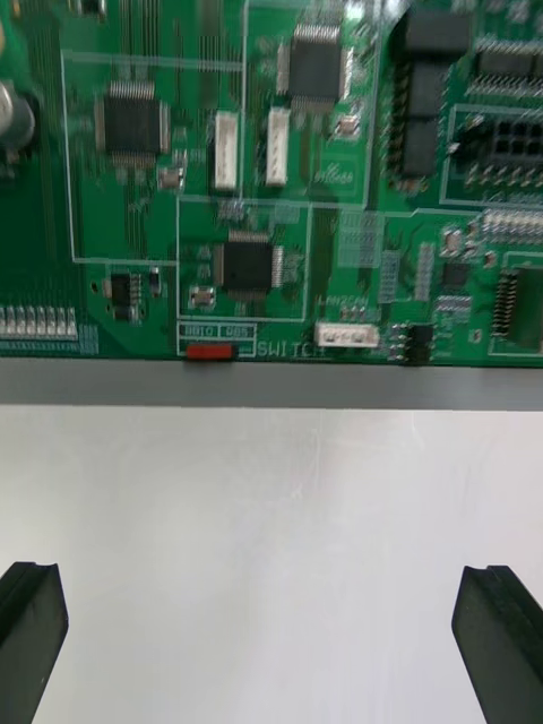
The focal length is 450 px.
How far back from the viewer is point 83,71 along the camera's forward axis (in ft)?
0.266

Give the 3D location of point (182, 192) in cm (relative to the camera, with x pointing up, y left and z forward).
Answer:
(3.4, 1.6, 8.7)

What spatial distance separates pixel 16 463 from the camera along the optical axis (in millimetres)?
240

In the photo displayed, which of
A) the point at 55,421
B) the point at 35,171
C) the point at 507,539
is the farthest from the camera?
the point at 507,539

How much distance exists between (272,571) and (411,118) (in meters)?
0.248

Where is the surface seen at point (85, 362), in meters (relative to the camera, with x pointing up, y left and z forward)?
(0.000, 0.038, 0.094)

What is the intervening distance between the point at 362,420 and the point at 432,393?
14.9 cm

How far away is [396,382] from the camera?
0.329 feet

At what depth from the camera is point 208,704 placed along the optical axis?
270mm

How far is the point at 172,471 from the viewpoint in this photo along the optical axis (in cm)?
24.7

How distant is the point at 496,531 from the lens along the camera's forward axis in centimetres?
26.3

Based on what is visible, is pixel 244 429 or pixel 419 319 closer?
pixel 419 319

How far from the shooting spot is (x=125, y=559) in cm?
25.5

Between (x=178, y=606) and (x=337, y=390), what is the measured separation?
0.734 feet

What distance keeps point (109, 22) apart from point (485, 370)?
0.103 metres

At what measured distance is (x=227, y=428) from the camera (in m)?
0.244

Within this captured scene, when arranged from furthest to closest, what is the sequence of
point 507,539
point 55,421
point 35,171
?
point 507,539, point 55,421, point 35,171

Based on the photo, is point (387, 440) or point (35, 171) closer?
point (35, 171)

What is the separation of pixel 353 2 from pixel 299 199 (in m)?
0.036

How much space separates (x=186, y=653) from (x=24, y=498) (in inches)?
5.22

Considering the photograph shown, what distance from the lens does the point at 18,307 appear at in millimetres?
90

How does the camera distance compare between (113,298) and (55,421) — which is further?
(55,421)

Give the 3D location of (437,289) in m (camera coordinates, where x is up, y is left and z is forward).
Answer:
(0.016, -0.037, 0.096)
